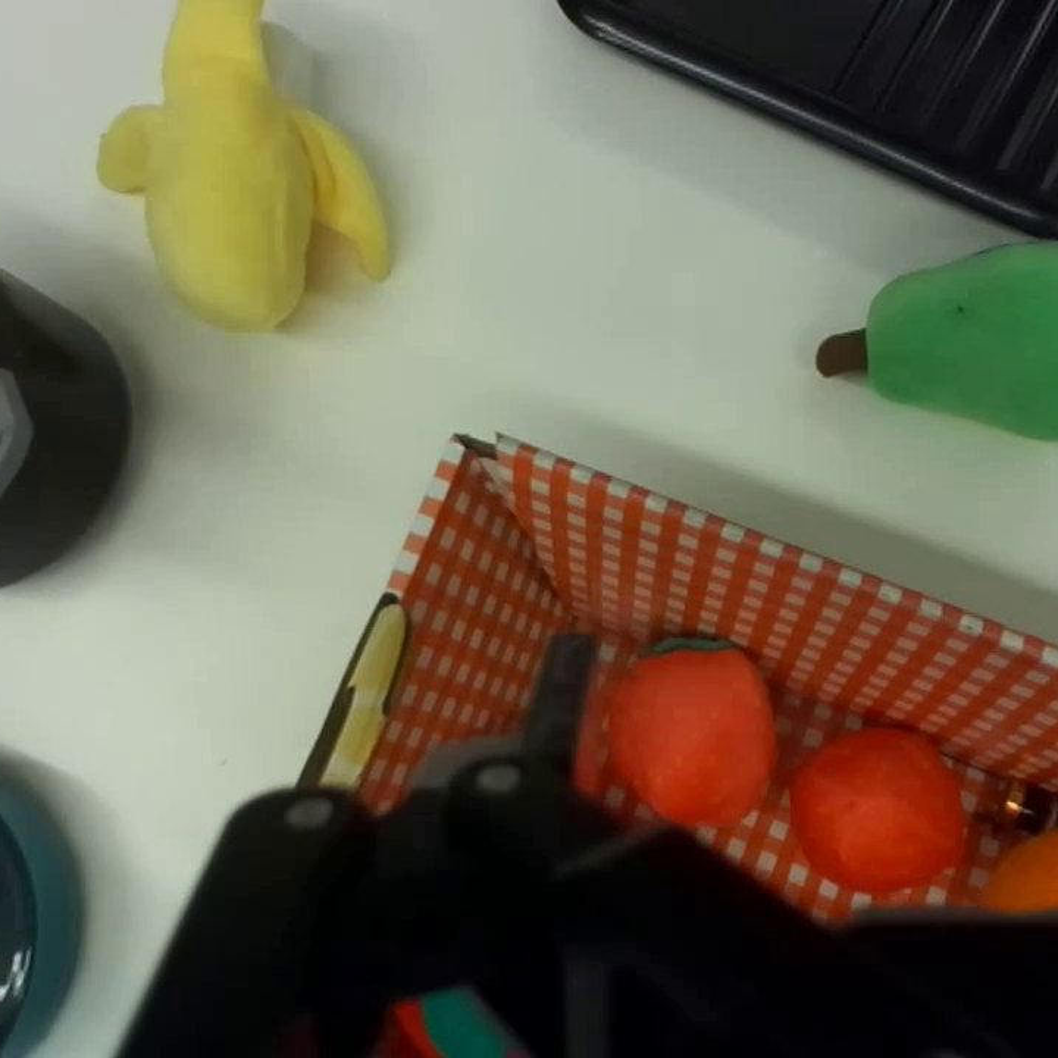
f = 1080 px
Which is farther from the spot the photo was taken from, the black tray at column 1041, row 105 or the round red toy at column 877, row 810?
The black tray.
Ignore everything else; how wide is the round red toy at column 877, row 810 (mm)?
48 mm.
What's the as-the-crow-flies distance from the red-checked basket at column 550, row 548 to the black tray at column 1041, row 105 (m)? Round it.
0.26 m.
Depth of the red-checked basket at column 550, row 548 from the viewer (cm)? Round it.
32 cm.
